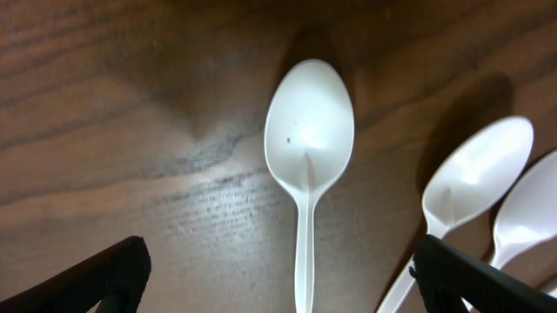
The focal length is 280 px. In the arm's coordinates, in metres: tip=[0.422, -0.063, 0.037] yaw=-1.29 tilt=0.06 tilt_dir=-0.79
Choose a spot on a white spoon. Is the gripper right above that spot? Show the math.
White spoon: at (525, 227)
Going straight down, the gripper lands at: (271, 186)
Offset right in the image ≈ 0.140 m
Offset up in the image ≈ -0.027 m
Image right, in the arm's axes = (cos(yaw), sin(yaw)) = (cos(-1.29), sin(-1.29)) = (0.277, -0.961)
Image up, in the arm's axes = (-sin(yaw), cos(yaw)) = (0.961, 0.277)
Move = offset right × image right + offset up × image up = 0.140 × (0.277, -0.961) + (-0.027) × (0.961, 0.277) = (0.013, -0.142) m
New position = tip + move = (0.422, -0.063) + (0.013, -0.142) = (0.435, -0.205) m
Length of the move = √(0.013² + (-0.142)²) = 0.143 m
Lined up (within 0.02 m)? 0.143 ≥ 0.02, so no
